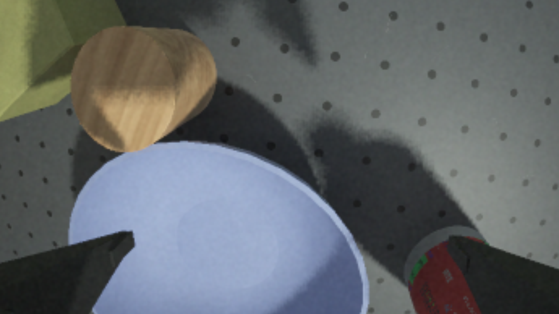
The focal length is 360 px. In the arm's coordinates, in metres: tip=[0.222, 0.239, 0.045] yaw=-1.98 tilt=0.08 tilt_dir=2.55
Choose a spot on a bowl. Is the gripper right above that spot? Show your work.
Bowl: pixel (224, 256)
Where the gripper would land: (296, 184)
Error right in the image ~ -0.053 m
Error up in the image ~ -0.074 m
Image right, in the arm's axes = (cos(yaw), sin(yaw)) = (cos(-1.98), sin(-1.98)) = (-0.398, -0.917)
Image up, in the arm's axes = (-sin(yaw), cos(yaw)) = (0.917, -0.398)
Move = error right * image right + error up * image up = -0.053 * (-0.398, -0.917) + (-0.074) * (0.917, -0.398) = (-0.047, 0.078) m
Target = tip + move = (0.222, 0.239) + (-0.047, 0.078) = (0.175, 0.317) m
Distance to move = sqrt((-0.047)**2 + 0.078**2) = 0.091 m
Lined up (within 0.02 m)? 0.091 >= 0.02, so no
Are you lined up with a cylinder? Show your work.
Cylinder: pixel (140, 84)
Where the gripper would land: (296, 184)
Error right in the image ~ -0.067 m
Error up in the image ~ 0.048 m
Image right, in the arm's axes = (cos(yaw), sin(yaw)) = (cos(-1.98), sin(-1.98)) = (-0.398, -0.917)
Image up, in the arm's axes = (-sin(yaw), cos(yaw)) = (0.917, -0.398)
Move = error right * image right + error up * image up = -0.067 * (-0.398, -0.917) + 0.048 * (0.917, -0.398) = (0.071, 0.042) m
Target = tip + move = (0.222, 0.239) + (0.071, 0.042) = (0.293, 0.281) m
Distance to move = sqrt(0.071**2 + 0.042**2) = 0.082 m
Lined up (within 0.02 m)? 0.082 >= 0.02, so no
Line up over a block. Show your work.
Block: pixel (38, 34)
Where the gripper would land: (296, 184)
Error right in the image ~ -0.126 m
Error up in the image ~ 0.076 m
Image right, in the arm's axes = (cos(yaw), sin(yaw)) = (cos(-1.98), sin(-1.98)) = (-0.398, -0.917)
Image up, in the arm's axes = (-sin(yaw), cos(yaw)) = (0.917, -0.398)
Move = error right * image right + error up * image up = -0.126 * (-0.398, -0.917) + 0.076 * (0.917, -0.398) = (0.120, 0.085) m
Target = tip + move = (0.222, 0.239) + (0.120, 0.085) = (0.342, 0.324) m
Distance to move = sqrt(0.120**2 + 0.085**2) = 0.147 m
Already lined up (within 0.02 m)? 0.147 >= 0.02, so no
